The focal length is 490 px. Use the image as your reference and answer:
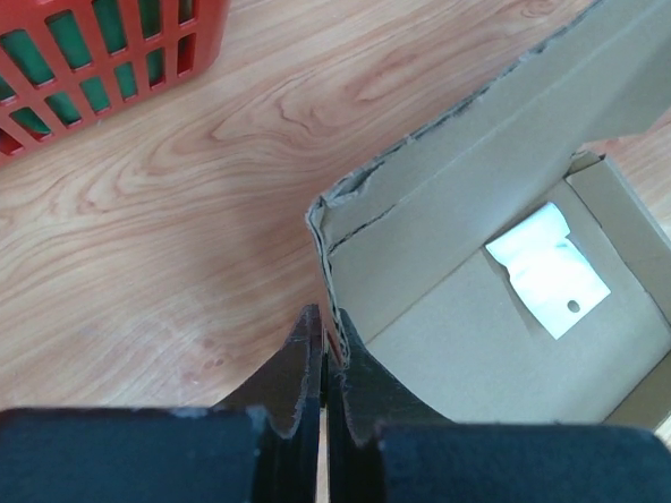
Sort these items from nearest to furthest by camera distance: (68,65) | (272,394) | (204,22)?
(272,394) → (68,65) → (204,22)

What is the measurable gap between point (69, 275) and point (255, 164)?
0.359ft

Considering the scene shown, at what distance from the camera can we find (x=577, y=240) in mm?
295

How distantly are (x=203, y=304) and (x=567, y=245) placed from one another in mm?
209

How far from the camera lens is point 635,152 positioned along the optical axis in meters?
0.315

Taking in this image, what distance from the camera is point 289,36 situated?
27.6cm

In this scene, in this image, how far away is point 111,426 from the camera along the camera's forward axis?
3.2 centimetres

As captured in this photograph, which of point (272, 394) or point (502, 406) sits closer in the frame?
point (272, 394)

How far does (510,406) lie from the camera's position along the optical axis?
0.905 feet

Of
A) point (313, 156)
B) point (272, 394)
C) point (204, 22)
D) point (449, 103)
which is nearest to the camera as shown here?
point (272, 394)

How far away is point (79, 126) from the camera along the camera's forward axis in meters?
0.232

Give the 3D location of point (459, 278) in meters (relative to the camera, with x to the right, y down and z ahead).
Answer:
(0.070, 0.015, 0.276)

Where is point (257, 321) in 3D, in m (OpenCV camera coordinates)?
(-0.041, 0.037, 0.257)

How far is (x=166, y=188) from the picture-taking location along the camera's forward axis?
0.254 m

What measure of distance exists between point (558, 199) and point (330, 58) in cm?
15.8

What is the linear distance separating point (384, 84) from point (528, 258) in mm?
130

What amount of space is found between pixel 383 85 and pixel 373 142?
0.035 metres

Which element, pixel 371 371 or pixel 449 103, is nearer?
pixel 371 371

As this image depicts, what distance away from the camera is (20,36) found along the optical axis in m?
0.152

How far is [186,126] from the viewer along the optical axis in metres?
0.259

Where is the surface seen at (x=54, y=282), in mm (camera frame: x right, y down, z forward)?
(-139, 15, 239)

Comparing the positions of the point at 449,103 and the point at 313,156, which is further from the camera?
the point at 449,103

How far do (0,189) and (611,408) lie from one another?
1.163 feet
